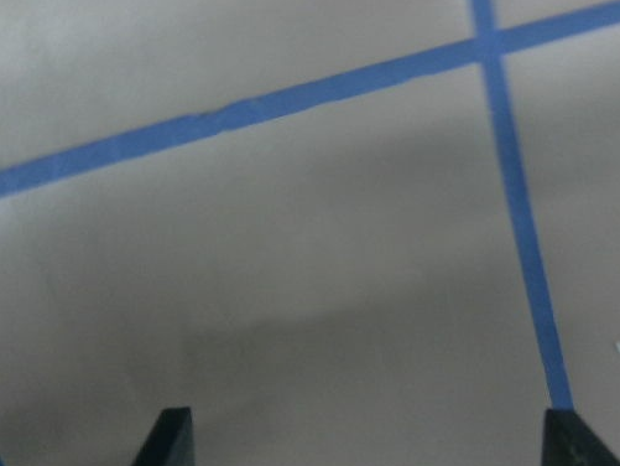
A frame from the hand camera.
Q1. Find the depth of pixel x=55, y=107.
A1. Roughly 213 millimeters.

Q2. What's the z-distance of pixel x=171, y=34 from the camera?
A2. Roughly 212 millimeters.

Q3. From the viewpoint of this shot, is pixel x=181, y=254 under 500 millimeters away? (Y/N)
A3. Y.

Q4. Please estimate how far pixel x=171, y=34 lies from pixel x=214, y=6.
A4. Roughly 19 millimeters.

Q5. Estimate the camera's range to pixel x=10, y=177.
A5. Roughly 216 millimeters.

Q6. how far away is pixel x=214, y=6 from the camera in this shot
A6. Roughly 212 millimeters.

Q7. Estimate the real-world distance between pixel x=375, y=250 and pixel x=181, y=254.
A7. Roughly 79 millimeters.

